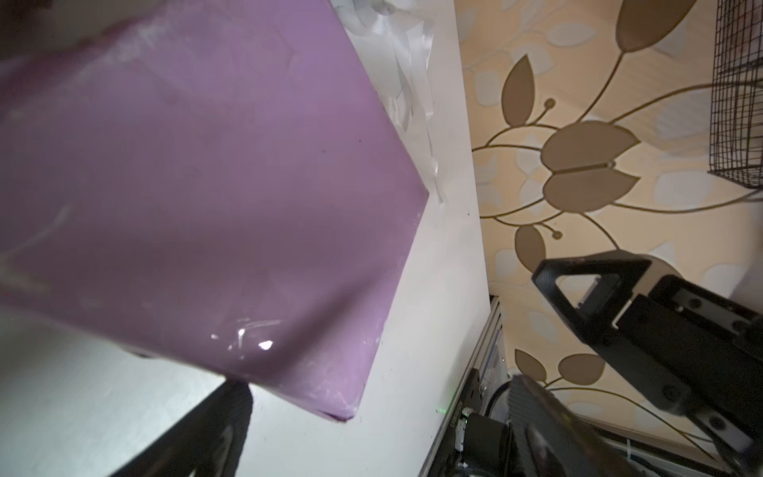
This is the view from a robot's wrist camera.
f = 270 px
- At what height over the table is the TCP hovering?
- 9.9 cm
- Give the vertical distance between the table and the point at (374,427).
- 0.0 cm
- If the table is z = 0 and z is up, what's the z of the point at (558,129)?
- 13.3 cm
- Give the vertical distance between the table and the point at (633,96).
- 23.2 cm
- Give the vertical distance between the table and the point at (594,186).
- 18.2 cm
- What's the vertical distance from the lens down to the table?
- 15.8 cm
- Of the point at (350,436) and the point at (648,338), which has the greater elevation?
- The point at (648,338)
